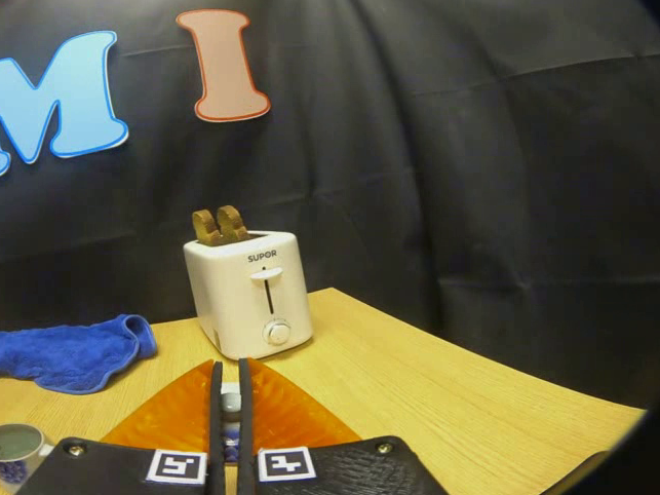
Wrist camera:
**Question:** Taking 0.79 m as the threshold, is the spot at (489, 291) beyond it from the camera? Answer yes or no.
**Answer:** No

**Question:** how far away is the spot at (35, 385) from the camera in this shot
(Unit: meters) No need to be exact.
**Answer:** 0.27 m

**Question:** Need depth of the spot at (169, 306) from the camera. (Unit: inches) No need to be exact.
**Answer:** 22 in

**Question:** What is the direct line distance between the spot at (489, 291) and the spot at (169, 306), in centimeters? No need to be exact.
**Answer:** 58 cm

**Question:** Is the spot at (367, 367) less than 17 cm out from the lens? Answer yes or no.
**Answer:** No

